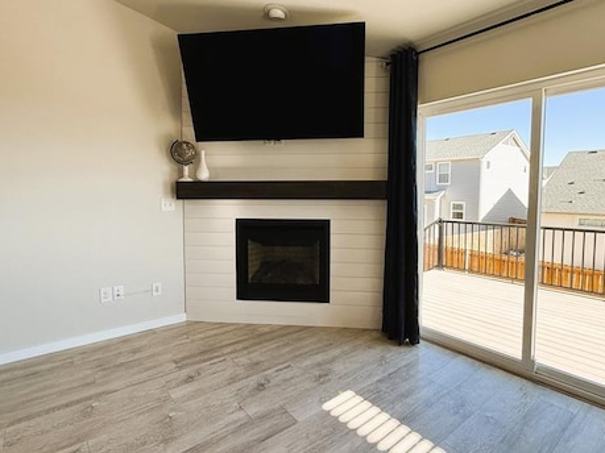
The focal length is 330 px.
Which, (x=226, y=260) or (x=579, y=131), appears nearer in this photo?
(x=579, y=131)

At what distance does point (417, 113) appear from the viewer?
265cm

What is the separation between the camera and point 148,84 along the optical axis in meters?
2.84

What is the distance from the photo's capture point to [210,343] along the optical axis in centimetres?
277

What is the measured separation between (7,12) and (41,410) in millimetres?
2509

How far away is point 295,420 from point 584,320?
243 cm

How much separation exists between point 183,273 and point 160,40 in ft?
6.89

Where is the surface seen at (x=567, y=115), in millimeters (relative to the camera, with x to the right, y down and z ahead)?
(1709, -720, 2019)

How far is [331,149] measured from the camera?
9.69ft

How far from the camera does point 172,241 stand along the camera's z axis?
3.12m

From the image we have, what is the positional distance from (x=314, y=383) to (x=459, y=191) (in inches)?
73.0

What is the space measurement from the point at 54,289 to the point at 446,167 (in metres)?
3.18

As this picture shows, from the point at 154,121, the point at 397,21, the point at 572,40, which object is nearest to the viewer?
the point at 572,40

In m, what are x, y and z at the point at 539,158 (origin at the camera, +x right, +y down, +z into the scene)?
(1.57, -0.45, 2.09)

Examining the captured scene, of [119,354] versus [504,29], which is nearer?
[504,29]

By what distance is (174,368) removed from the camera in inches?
93.9

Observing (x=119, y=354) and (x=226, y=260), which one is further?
(x=226, y=260)

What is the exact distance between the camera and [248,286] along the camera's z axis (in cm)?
321

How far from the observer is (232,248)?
317 cm

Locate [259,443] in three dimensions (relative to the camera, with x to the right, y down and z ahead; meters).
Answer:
(-0.21, 1.06, 1.67)

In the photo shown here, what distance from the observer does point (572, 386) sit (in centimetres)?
204

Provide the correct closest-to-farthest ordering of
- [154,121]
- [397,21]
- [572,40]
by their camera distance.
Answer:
[572,40]
[397,21]
[154,121]

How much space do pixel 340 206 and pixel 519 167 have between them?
143cm
